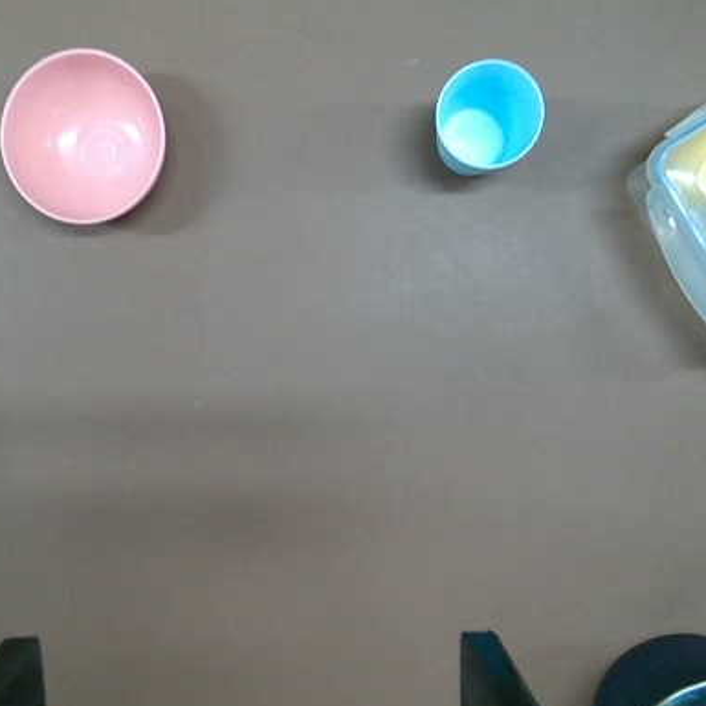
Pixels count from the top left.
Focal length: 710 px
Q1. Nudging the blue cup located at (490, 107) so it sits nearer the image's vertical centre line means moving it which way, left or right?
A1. Left

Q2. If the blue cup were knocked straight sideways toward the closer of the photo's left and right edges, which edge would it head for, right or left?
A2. Right

